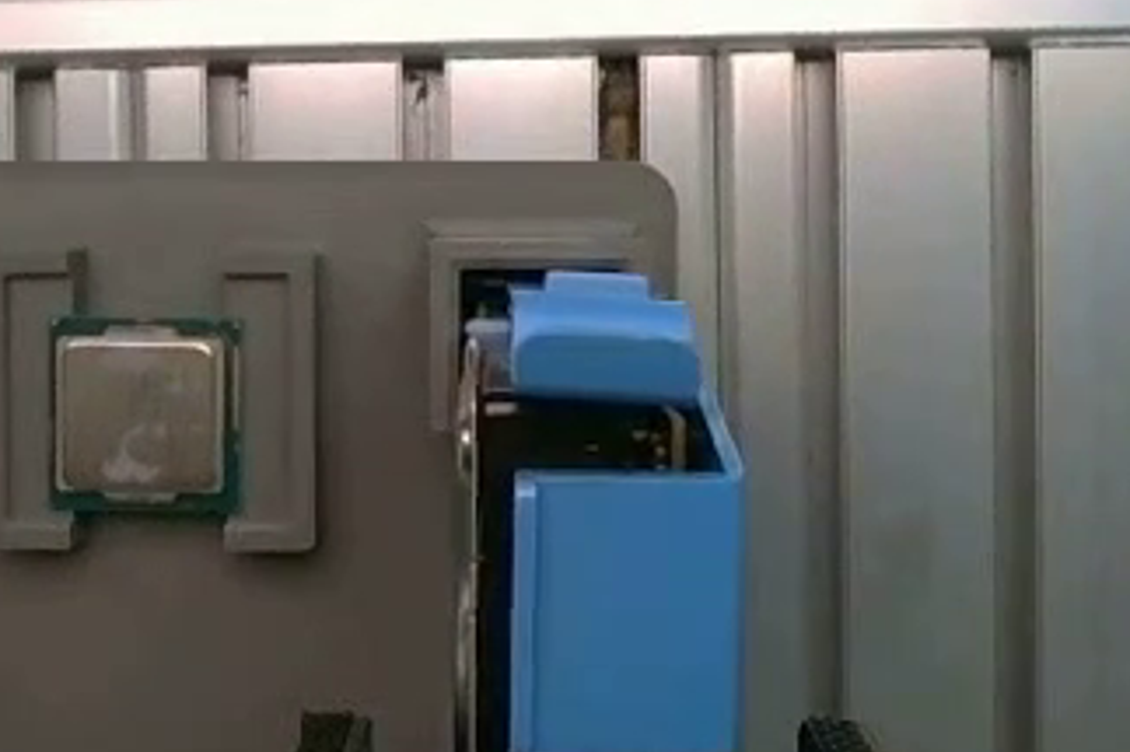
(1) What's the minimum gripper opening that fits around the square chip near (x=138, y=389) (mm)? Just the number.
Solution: 35
